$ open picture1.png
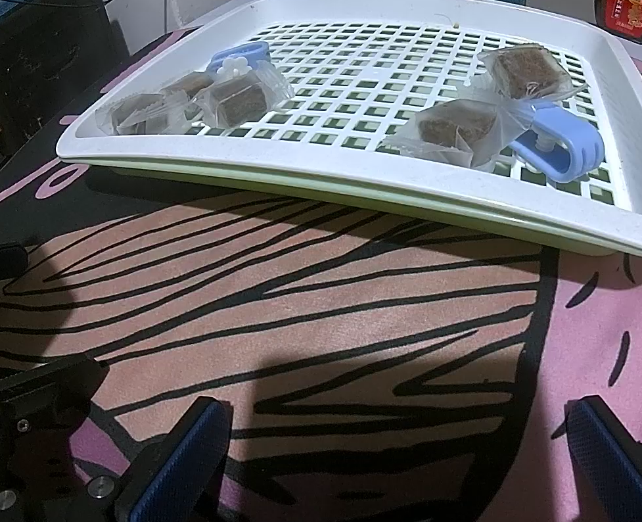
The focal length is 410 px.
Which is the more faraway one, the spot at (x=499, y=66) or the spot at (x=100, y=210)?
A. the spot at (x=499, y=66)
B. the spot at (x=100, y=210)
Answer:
B.
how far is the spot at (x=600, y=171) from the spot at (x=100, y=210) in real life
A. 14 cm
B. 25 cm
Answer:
B.
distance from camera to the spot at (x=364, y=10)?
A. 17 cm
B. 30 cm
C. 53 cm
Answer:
B.
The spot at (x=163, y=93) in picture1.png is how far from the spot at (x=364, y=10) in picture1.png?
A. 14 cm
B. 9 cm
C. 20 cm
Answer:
C.
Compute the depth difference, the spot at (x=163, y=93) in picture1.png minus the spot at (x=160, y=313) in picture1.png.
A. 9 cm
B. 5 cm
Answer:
B.
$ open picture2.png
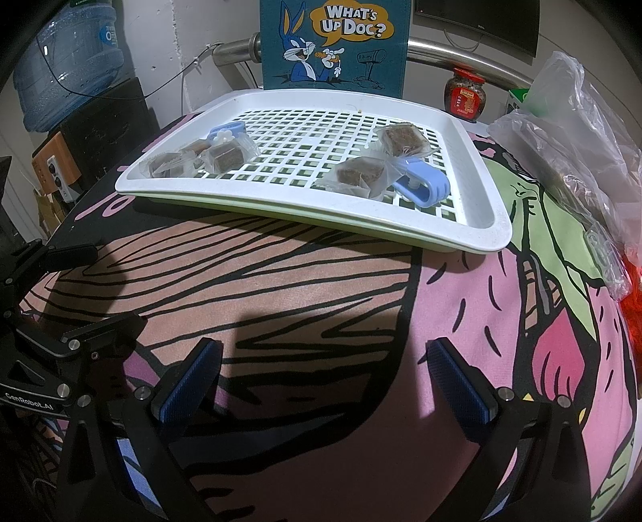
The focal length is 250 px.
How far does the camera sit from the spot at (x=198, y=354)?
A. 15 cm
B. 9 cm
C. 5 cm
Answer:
B.
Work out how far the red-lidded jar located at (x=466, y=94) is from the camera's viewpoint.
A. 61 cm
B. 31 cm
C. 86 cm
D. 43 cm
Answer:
B.
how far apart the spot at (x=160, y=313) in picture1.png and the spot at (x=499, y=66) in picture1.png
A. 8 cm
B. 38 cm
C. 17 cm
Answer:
C.
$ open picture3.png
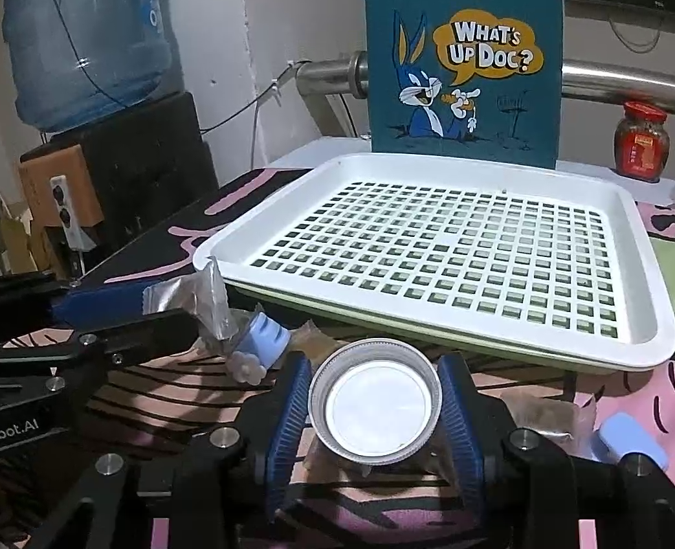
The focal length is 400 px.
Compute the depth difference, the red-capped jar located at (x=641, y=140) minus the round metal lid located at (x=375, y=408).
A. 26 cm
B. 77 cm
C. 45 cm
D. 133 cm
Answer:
A.
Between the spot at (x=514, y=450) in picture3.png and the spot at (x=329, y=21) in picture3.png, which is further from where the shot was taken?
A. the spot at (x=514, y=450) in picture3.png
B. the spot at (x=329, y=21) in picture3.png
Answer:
B.
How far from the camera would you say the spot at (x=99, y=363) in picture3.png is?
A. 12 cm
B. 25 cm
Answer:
A.
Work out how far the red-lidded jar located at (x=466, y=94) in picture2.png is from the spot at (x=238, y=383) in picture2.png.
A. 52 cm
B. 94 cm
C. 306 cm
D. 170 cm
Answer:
A.
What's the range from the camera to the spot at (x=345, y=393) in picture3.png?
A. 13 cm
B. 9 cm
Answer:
A.
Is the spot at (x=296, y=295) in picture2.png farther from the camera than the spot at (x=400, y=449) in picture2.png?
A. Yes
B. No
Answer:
A.
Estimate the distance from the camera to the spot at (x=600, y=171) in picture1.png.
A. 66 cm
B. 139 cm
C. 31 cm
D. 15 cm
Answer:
D.
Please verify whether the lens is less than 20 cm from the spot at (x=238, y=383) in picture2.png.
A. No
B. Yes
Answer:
B.
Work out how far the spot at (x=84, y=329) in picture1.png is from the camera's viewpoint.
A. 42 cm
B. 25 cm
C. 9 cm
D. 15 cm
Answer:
D.
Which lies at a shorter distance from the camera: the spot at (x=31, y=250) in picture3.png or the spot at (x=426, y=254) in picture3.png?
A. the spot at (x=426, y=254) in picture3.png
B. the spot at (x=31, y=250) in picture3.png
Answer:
A.
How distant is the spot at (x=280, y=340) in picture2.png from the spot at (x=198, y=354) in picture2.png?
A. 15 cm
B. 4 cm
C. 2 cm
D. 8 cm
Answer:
B.
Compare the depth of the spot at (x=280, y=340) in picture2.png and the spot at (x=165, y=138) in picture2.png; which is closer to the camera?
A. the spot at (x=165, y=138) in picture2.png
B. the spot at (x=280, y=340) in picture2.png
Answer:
B.
